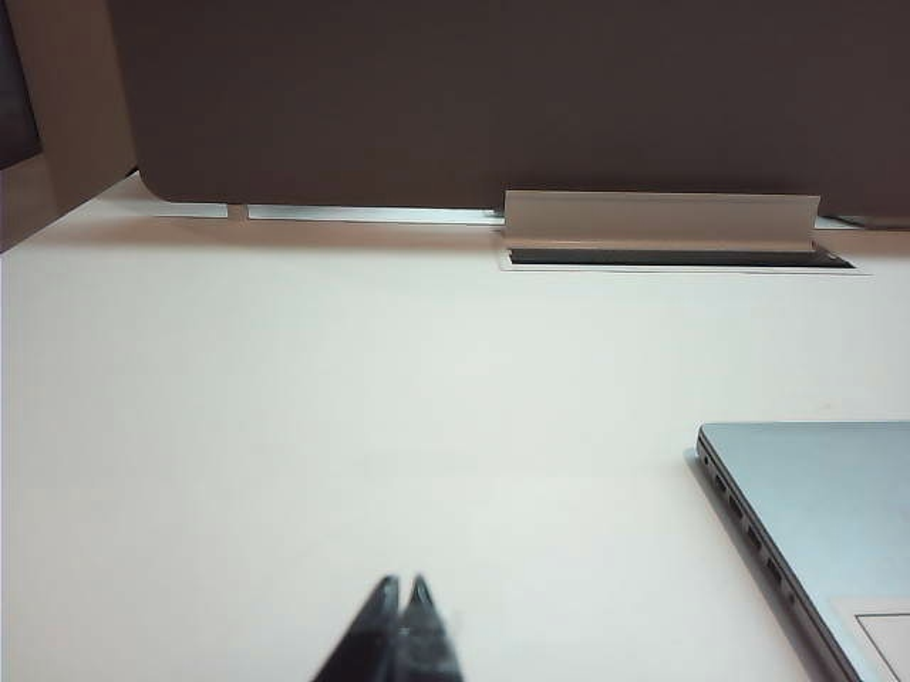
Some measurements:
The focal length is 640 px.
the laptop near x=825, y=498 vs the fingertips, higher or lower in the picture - higher
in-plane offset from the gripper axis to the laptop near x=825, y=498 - 19 cm to the right; 15 cm down
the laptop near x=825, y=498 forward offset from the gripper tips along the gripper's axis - 19 cm
